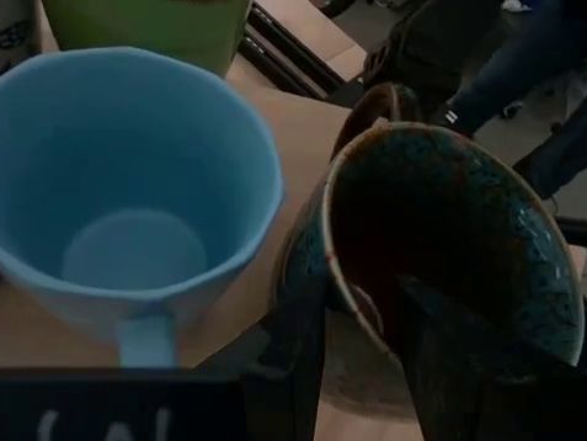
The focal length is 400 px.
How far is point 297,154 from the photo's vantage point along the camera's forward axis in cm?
26.7

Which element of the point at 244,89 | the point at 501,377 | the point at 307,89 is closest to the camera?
the point at 501,377

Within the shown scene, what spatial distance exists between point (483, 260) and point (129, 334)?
0.460 ft

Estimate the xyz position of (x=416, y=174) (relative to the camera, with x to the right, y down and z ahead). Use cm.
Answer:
(5.2, -1.9, 16.4)

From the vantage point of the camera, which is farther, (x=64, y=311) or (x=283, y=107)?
(x=283, y=107)

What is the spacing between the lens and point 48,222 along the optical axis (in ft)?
0.53

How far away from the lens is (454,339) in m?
0.07

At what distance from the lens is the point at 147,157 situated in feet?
0.56

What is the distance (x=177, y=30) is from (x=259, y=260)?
0.12 m

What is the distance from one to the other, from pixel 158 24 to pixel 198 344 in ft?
0.45

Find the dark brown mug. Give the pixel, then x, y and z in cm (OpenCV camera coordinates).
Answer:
(448, 245), at (7.2, 1.2, 17.9)

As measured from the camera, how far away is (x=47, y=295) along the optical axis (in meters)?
0.10

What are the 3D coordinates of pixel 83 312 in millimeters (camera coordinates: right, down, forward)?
(-53, 23, 105)

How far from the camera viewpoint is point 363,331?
3.88 inches

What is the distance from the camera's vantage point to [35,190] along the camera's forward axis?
14.8cm

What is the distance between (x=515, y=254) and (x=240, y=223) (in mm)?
112

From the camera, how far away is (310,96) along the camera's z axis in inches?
19.67

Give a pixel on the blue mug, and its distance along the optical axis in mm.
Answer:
(103, 184), 176 mm

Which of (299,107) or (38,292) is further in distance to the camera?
(299,107)
